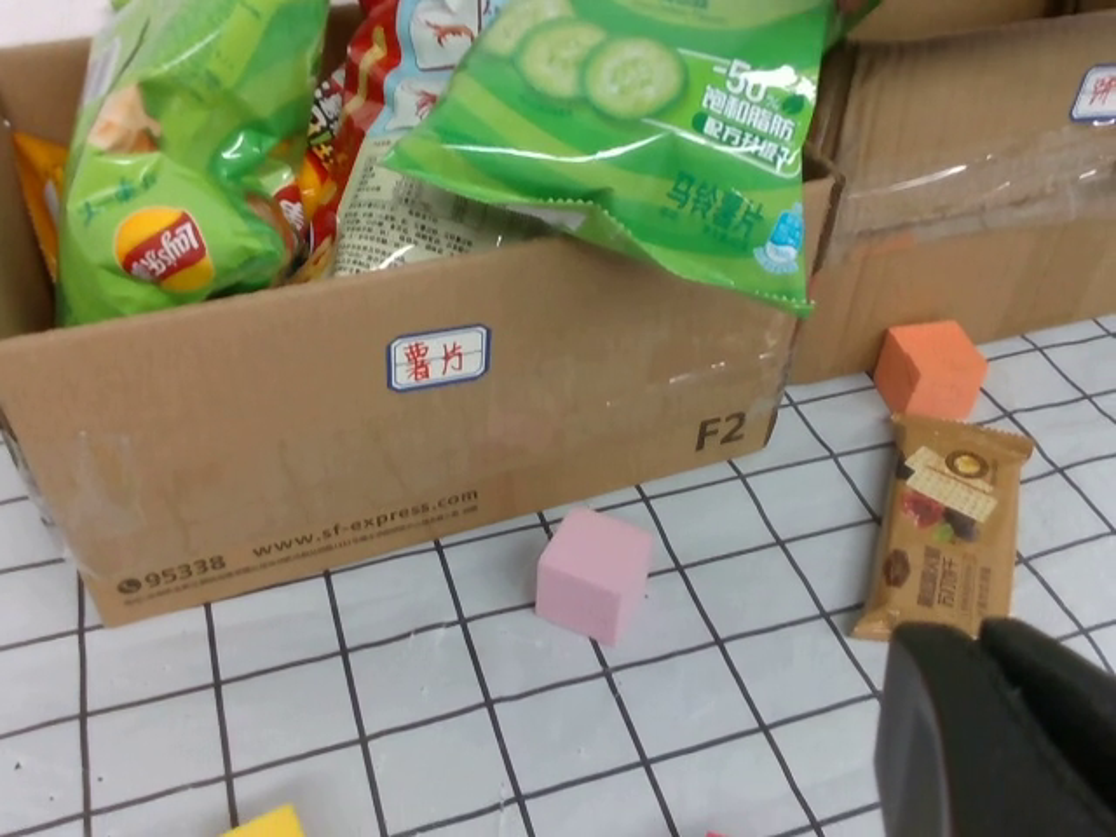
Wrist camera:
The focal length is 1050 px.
Q1. Would it be wrong to say the chip bag at (183, 213) is in the left half of the picture?
A1. no

Q2. Would nudging the camera rightward bring the orange cube at (932, 370) closer to the middle of the view?
A2. yes

